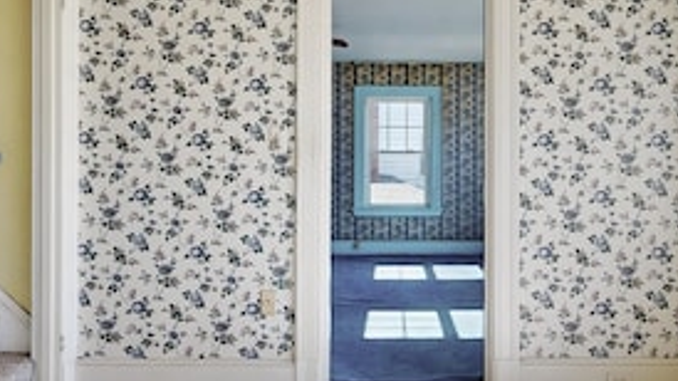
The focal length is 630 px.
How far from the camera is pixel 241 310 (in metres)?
3.16

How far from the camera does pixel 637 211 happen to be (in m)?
2.97

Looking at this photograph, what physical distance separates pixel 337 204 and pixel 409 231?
0.99 metres

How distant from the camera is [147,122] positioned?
3.14 meters

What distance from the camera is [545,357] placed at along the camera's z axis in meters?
3.05

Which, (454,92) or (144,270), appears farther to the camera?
(454,92)

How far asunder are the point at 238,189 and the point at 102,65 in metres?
0.89

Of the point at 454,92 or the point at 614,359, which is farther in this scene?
the point at 454,92

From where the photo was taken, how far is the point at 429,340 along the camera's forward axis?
13.6ft

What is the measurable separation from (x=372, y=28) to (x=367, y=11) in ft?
2.27

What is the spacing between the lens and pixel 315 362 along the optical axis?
3.15m

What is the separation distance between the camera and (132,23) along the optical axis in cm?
313

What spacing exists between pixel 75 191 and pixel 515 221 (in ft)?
7.03

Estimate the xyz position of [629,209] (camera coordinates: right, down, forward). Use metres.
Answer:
(1.44, 0.09, 2.98)

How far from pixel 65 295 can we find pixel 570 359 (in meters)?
2.45

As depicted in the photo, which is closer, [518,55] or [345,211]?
[518,55]

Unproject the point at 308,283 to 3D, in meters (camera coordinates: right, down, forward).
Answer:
(-0.14, 0.45, 3.12)

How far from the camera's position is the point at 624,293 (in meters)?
3.00

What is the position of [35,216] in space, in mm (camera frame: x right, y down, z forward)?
(-1404, 114, 3089)

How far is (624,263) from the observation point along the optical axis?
9.83 ft

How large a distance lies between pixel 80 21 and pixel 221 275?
142 centimetres
